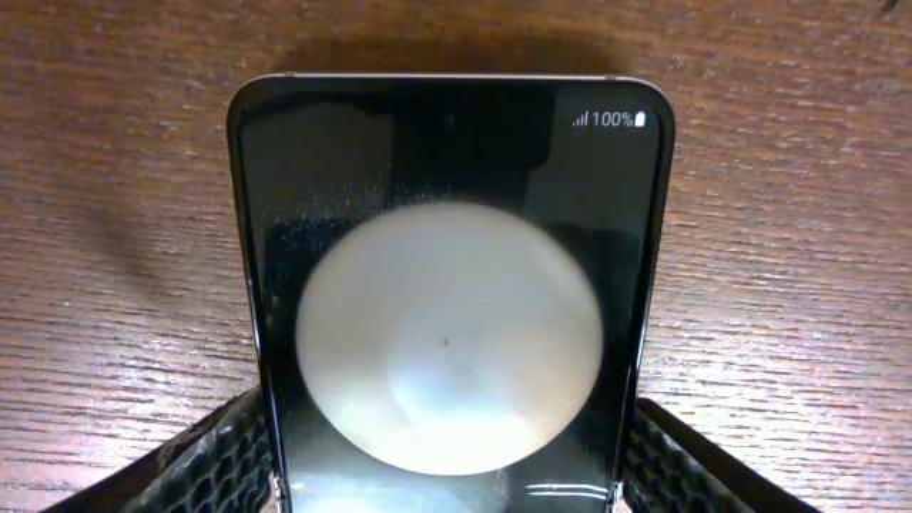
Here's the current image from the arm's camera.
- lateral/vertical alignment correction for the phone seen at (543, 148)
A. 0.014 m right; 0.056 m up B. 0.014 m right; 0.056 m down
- A
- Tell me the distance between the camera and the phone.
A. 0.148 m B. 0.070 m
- B
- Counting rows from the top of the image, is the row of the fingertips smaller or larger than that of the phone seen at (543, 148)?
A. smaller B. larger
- B
